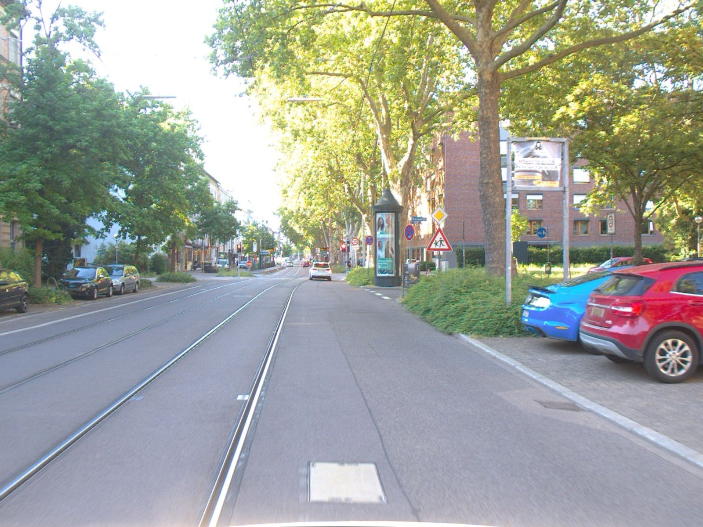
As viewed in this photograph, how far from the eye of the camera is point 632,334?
9465 millimetres

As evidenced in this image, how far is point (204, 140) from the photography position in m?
57.1

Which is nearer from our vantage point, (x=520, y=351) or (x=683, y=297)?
(x=683, y=297)

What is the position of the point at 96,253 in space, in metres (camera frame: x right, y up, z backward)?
(-25.43, 0.95, -70.10)

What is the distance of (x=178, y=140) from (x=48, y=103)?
648 inches

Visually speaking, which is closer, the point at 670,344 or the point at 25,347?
the point at 670,344

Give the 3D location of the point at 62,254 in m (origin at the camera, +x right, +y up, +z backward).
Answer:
(-18.76, 0.58, -45.63)

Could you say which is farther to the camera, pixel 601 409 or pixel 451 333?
pixel 451 333

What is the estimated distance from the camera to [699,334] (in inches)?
376

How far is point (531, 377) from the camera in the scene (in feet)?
33.7

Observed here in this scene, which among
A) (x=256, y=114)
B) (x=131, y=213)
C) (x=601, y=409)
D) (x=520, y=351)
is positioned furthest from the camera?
(x=256, y=114)

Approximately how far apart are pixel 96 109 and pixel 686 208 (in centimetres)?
3961

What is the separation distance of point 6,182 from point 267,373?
20558 millimetres

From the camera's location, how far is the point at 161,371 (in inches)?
382

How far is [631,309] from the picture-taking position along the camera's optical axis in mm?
9623

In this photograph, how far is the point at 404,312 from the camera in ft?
68.6

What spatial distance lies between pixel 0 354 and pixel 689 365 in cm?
1046

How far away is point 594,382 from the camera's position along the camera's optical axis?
9567 mm

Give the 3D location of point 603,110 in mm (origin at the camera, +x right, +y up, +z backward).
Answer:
(10521, 6128, -29933)

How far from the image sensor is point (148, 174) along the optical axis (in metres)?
53.3

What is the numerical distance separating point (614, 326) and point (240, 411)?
211 inches

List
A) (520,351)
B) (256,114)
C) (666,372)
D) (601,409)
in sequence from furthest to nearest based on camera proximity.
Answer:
(256,114), (520,351), (666,372), (601,409)

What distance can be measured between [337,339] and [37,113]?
1885cm
